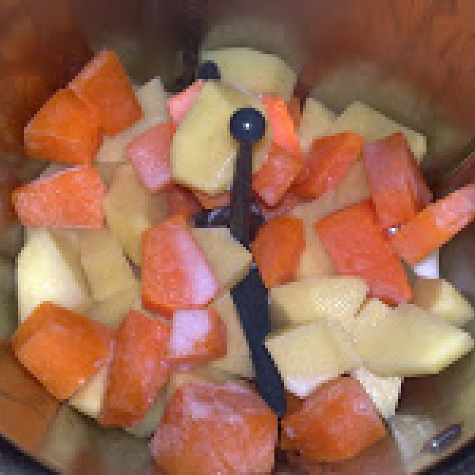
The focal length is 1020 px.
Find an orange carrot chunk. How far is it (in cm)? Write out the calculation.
Position in the image: (135, 370)
Opposite edges: (119, 425), (151, 317)
Apparent span = sqrt((151 - 119)^2 + (425 - 317)^2) = 113 px
True span ≈ 2.8 cm
Distance from the camera = focal length * true span / apparent span = 1020 * 2.8 / 113 = 25.3 cm
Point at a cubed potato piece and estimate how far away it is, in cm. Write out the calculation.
Position in the image: (406, 341)
Opposite edges: (353, 332), (469, 349)
Apparent span = sqrt((469 - 353)^2 + (349 - 332)^2) = 117 px
True span ≈ 3.0 cm
Distance from the camera = focal length * true span / apparent span = 1020 * 3.0 / 117 = 26.2 cm
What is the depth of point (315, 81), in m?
0.302
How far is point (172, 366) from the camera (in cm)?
26.0
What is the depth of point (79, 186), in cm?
27.7
